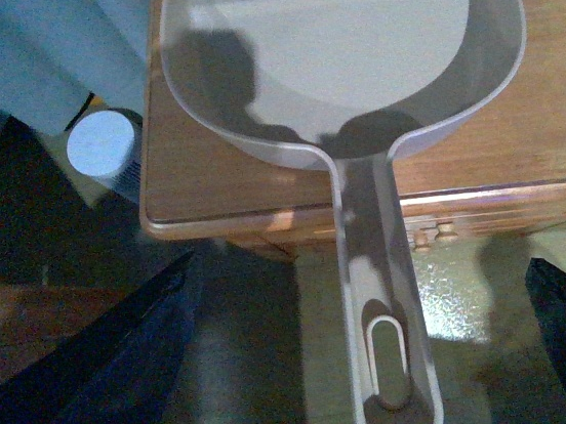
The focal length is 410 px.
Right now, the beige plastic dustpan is 21.4 centimetres from the gripper tips.
